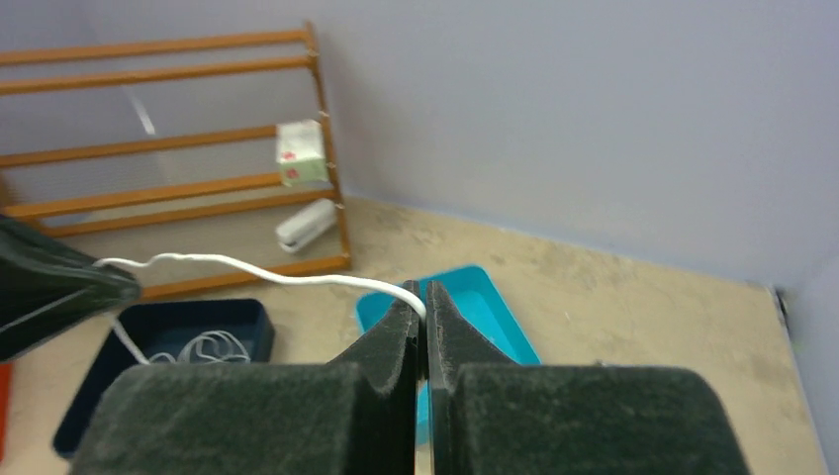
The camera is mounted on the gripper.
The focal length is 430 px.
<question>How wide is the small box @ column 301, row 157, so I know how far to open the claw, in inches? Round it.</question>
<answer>2</answer>
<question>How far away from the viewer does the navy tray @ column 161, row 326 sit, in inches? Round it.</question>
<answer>23</answer>
